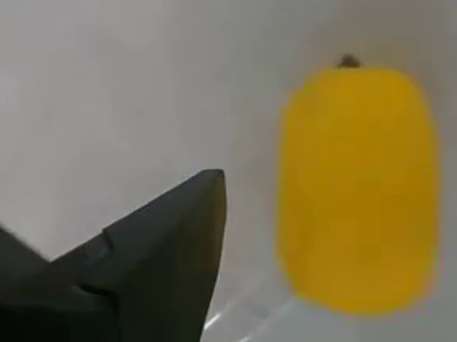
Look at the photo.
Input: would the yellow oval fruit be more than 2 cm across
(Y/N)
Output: Y
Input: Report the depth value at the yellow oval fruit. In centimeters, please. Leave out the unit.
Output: 12.8
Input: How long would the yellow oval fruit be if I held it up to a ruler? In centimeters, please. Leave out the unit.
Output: 6.3
